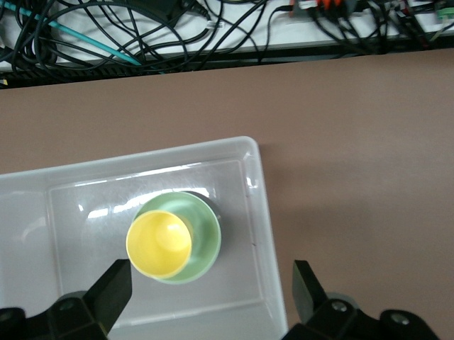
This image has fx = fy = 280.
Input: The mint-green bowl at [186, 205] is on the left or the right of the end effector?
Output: left
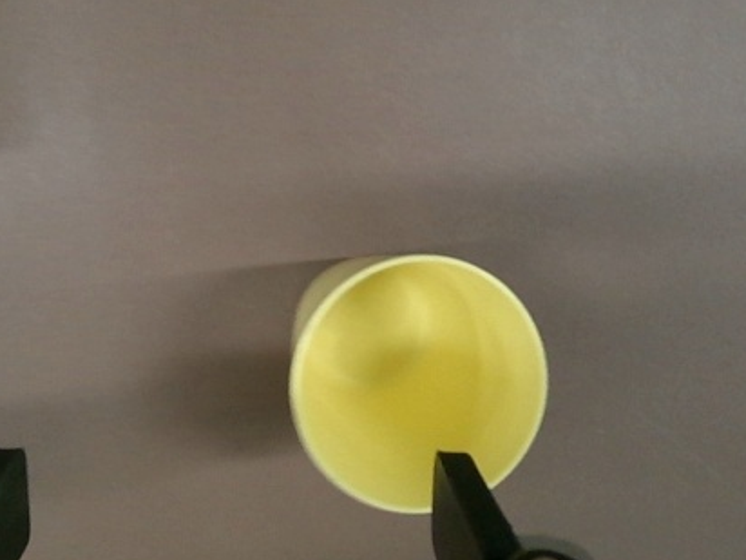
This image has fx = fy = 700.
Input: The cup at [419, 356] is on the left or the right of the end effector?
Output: right
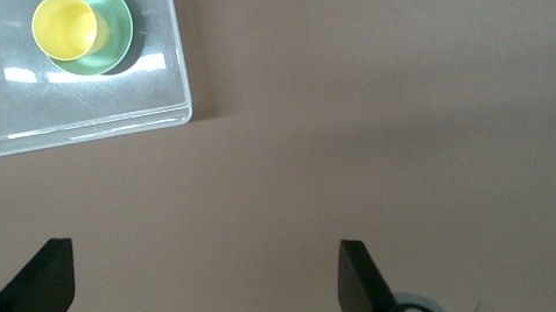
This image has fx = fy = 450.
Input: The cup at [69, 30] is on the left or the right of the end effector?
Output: left
